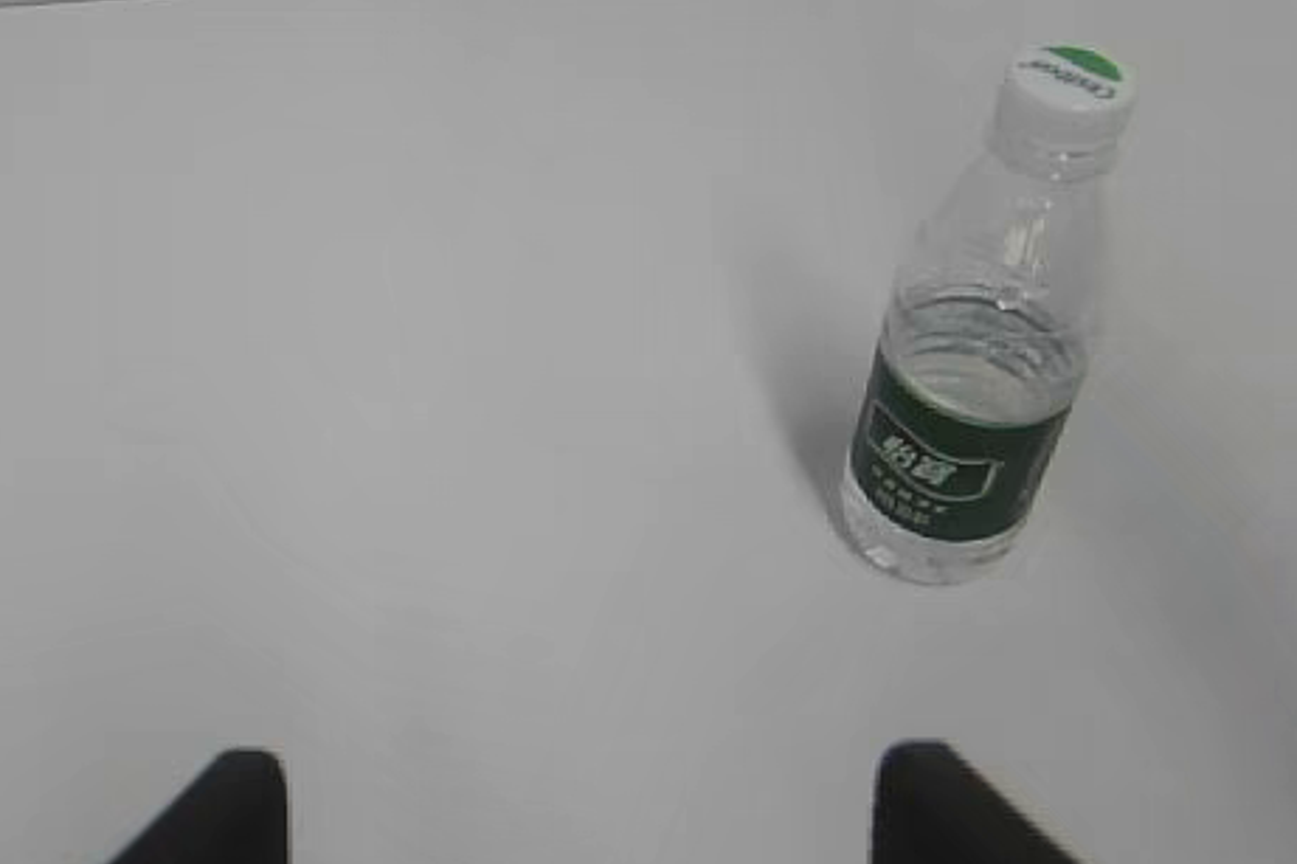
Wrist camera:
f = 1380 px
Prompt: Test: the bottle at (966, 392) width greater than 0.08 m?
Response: no

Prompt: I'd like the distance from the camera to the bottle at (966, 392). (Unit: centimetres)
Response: 38.3 cm

